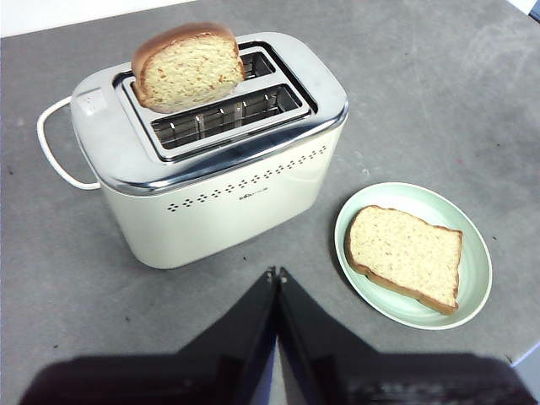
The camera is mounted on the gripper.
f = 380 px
The image puts the mint-green plate at a depth of 549mm.
Comparing the toaster with the bread seen at <407, 255>, the object at greater depth is the bread.
A string stretched from the mint-green plate seen at <411, 198> to the bread seen at <407, 255> would measure 105mm.
Measured across, the bread seen at <407, 255> comes to 141mm.
